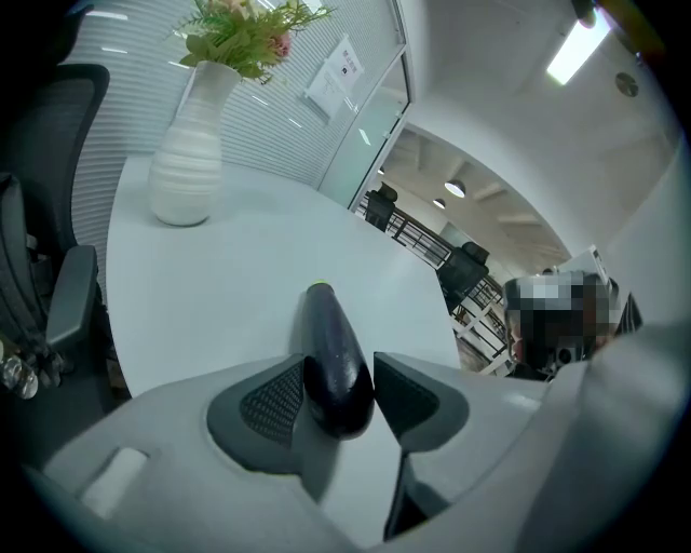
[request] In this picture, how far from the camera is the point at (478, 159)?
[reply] The point at (478, 159) sits about 1474mm away.
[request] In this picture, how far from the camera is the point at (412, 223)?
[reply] The point at (412, 223) sits about 2164mm away.
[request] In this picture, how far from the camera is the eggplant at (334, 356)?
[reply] The eggplant at (334, 356) sits about 105mm away.
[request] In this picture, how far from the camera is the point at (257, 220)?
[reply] The point at (257, 220) sits about 283mm away.
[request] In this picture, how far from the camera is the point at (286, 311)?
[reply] The point at (286, 311) sits about 158mm away.
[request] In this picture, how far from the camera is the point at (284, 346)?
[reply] The point at (284, 346) sits about 127mm away.
